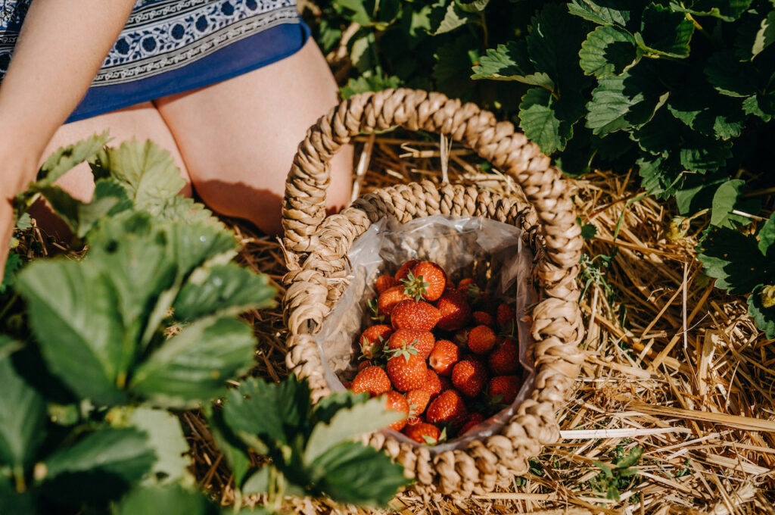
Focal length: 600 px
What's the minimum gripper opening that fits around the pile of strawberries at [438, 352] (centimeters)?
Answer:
15.4 cm.
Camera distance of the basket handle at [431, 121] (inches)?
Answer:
16.6 in.
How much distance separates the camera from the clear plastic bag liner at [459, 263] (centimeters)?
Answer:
59.4 cm.
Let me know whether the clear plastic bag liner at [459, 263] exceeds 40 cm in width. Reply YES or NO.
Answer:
NO.
